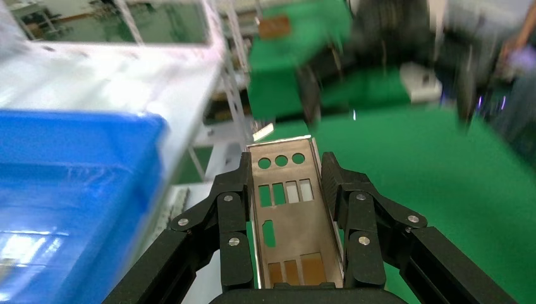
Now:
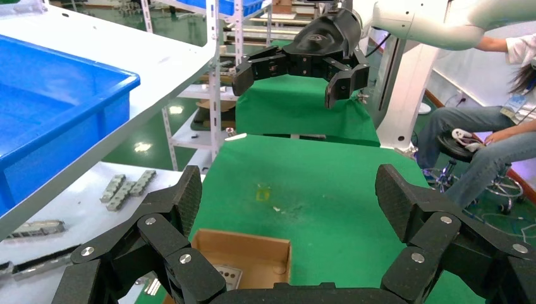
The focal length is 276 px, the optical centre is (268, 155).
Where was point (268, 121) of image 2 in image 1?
[285, 100]
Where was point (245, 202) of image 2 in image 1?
hidden
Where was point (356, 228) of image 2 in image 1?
[435, 212]
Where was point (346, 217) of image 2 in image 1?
[418, 200]
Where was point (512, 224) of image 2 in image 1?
out of view
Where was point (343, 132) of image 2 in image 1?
[368, 92]
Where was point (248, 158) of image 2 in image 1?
hidden
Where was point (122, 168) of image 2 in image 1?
hidden
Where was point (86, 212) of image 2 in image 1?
hidden
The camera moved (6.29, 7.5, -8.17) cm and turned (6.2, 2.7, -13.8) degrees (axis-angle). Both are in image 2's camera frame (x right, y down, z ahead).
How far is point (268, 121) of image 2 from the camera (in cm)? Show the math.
In image 1: (285, 100)
Lens distortion: small
Without the rotation = (285, 100) rotated by (-6.2, -2.7, 13.8) degrees = (281, 134)
Disparity in x = 281 − 268 = 13 px
Pixels from centre = 281 − 268 = 13 px
Depth = (focal length × move right − pixels from centre × move ahead) ÷ disparity = (276 × 6.29 − 13 × (-8.17)) ÷ 13 = (1736.04 − (-106.21)) ÷ 13 = 1842.25 ÷ 13 = 141.7 cm
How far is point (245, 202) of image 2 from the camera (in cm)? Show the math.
In image 1: hidden, so can't triangulate
Depth ≈ 65.7 cm
